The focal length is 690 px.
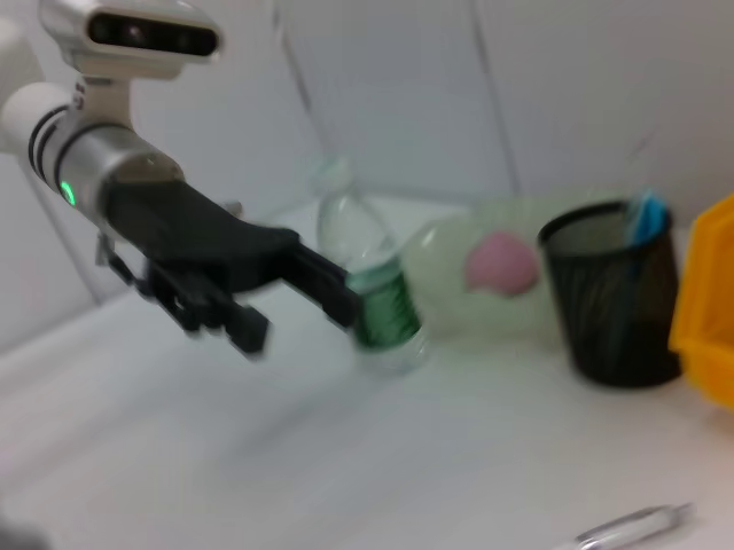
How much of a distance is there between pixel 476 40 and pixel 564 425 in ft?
1.492

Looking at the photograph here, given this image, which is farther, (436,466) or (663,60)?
(663,60)

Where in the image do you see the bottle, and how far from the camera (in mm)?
(369, 288), 517 mm

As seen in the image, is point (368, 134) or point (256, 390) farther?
point (368, 134)

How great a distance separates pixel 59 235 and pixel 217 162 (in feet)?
0.783

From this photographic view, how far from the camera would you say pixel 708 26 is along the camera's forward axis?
1.793 feet

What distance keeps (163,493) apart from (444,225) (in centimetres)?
34.8

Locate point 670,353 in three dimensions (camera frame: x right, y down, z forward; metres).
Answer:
(0.186, 0.048, 0.440)

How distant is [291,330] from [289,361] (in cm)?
6.3

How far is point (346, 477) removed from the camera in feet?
1.506

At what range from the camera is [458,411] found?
1.592ft

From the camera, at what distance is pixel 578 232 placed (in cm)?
47.3

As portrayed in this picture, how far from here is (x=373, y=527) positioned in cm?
41.2

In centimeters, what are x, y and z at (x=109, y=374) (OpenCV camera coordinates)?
(-27.5, 10.1, 72.5)

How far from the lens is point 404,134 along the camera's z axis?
0.925m

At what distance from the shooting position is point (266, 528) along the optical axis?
43.9 centimetres

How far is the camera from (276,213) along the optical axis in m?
1.084

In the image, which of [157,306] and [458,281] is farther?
[157,306]
